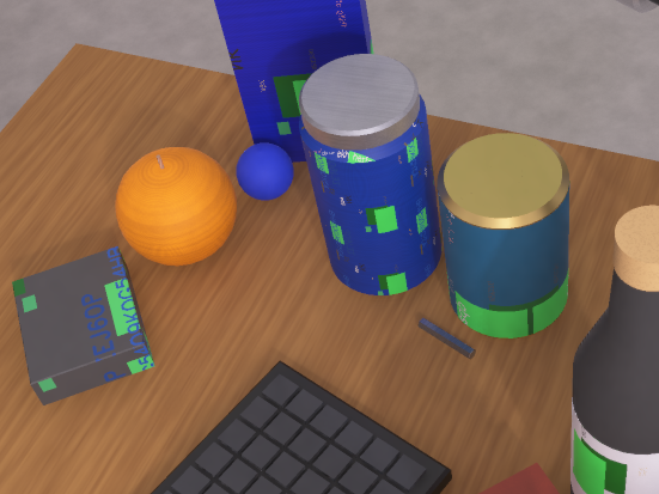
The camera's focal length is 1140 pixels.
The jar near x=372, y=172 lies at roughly 643 mm from the camera.
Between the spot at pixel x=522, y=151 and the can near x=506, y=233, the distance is 56 mm.
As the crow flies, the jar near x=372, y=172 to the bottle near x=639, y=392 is 220 mm.
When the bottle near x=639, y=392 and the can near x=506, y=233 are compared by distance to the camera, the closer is the bottle.
